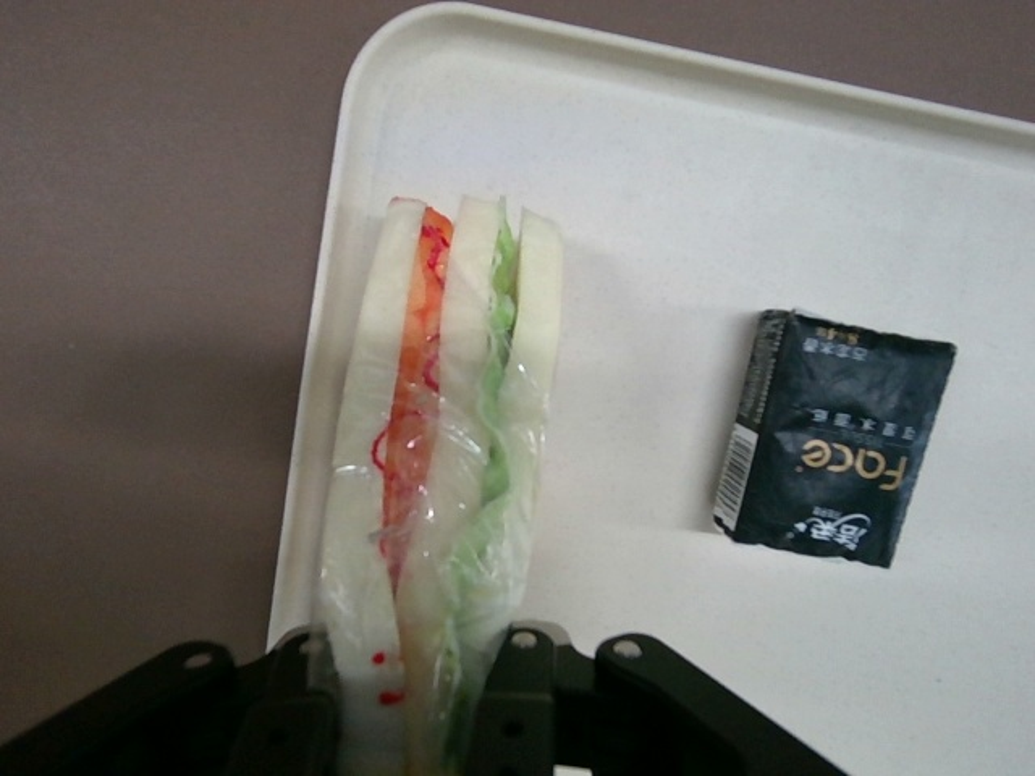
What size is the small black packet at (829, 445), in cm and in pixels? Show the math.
Real size ≈ 7.1 cm
Endpoints: (802, 553), (859, 326)
Size in the image = √((859 − 802)² + (553 − 326)²) = 234 px
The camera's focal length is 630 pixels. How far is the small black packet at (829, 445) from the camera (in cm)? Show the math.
Depth = focal length × real size / size in the image = 630 × 7.1 / 234 = 19.1 cm
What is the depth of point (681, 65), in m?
0.197
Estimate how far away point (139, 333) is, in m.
0.209
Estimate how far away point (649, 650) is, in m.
0.115
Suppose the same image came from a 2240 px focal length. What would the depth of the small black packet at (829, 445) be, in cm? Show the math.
Depth = focal length × real size / size in the image = 2240 × 7.1 / 234 = 68.0 cm
